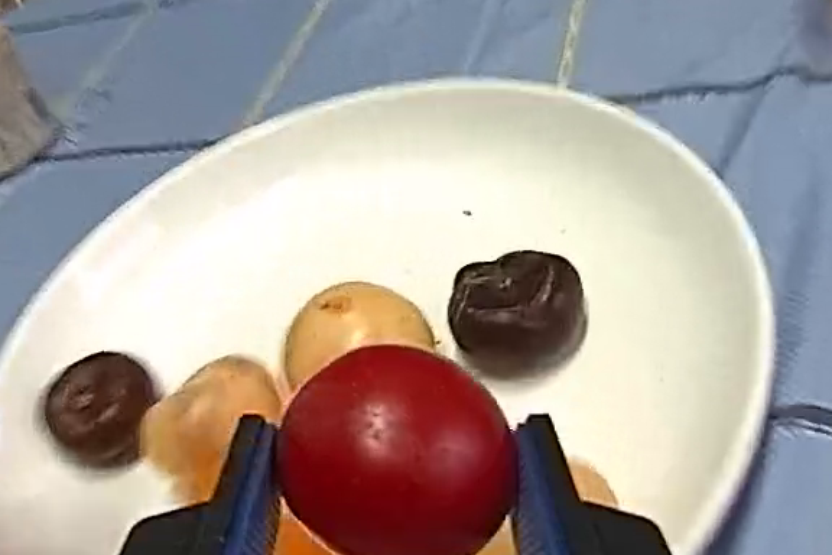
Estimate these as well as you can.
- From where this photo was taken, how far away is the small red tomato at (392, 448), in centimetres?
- About 10.7 centimetres.
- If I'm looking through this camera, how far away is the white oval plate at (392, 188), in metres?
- About 0.347 metres.
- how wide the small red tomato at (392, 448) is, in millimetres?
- About 31 millimetres.
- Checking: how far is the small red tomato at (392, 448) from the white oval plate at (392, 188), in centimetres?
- About 24.4 centimetres.
